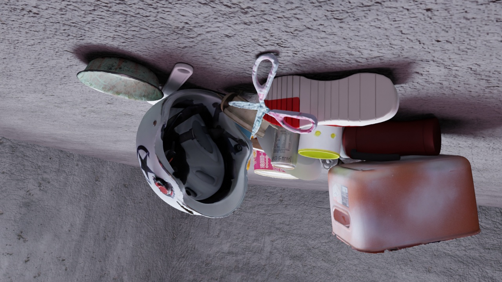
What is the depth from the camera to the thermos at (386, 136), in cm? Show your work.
Edges: (342, 145), (441, 136)
Real size parallel to the image plane ≈ 20.9 cm
Apparent size = √((441 − 342)² + (145 − 136)²) = 99 px
Focal length ≈ 360 px
Distance = focal length × real size / apparent size = 360 × 20.9 / 99 = 76.0 cm
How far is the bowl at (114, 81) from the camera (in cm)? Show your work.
Edges: (76, 73), (163, 94)
Real size parallel to the image plane ≈ 16.9 cm
Apparent size = √((163 − 76)² + (94 − 73)²) = 89 px
Distance = focal length × real size / apparent size = 360 × 16.9 / 89 = 68.4 cm
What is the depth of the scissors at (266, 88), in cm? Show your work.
Edges: (258, 56), (309, 133)
Real size parallel to the image plane ≈ 14.9 cm
Apparent size = √((309 − 258)² + (133 − 56)²) = 92 px
Distance = focal length × real size / apparent size = 360 × 14.9 / 92 = 58.3 cm
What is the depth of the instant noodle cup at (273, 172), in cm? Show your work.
Edges: (253, 149), (291, 179)
Real size parallel to the image plane ≈ 14.2 cm
Apparent size = √((291 − 253)² + (179 − 149)²) = 48 px
Distance = focal length × real size / apparent size = 360 × 14.2 / 48 = 106.5 cm
